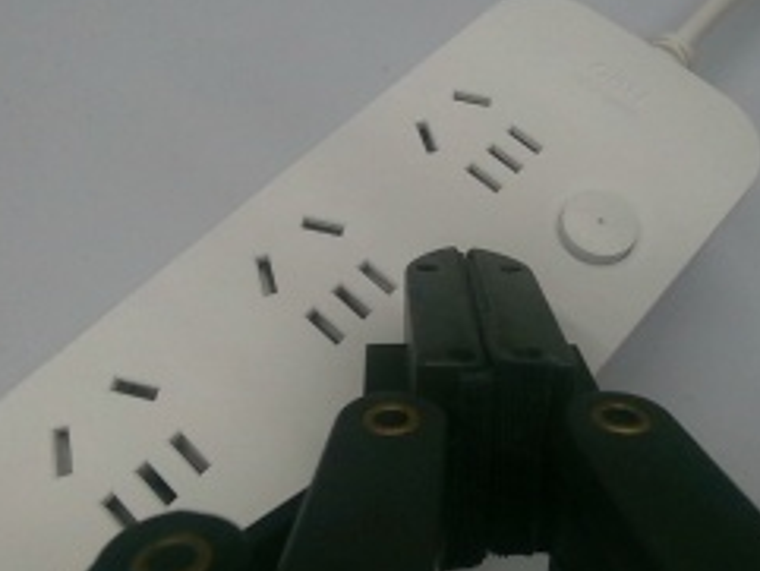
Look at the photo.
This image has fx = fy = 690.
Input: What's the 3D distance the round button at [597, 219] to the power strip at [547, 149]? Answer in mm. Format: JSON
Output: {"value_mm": 18}
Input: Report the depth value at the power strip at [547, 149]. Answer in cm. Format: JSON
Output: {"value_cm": 13.4}
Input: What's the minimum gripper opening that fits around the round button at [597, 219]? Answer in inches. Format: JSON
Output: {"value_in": 0.6}
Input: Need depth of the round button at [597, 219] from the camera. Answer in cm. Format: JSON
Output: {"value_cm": 12.6}
